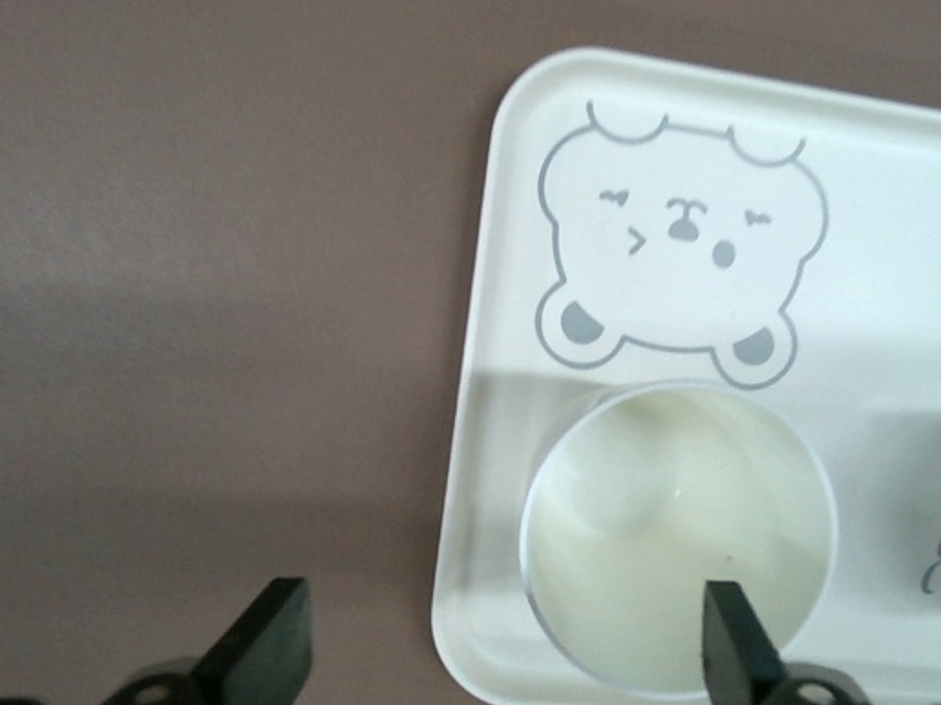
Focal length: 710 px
Straight-line range from the fingertips to the tray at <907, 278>: 188 millimetres.
The planar move that aligns the end effector with the cup at <680, 484> is 55 millimetres right and 11 millimetres up.
Counting only the direction the gripper points, the cup at <680, 484> is ahead of the jaw tips by 80 millimetres.
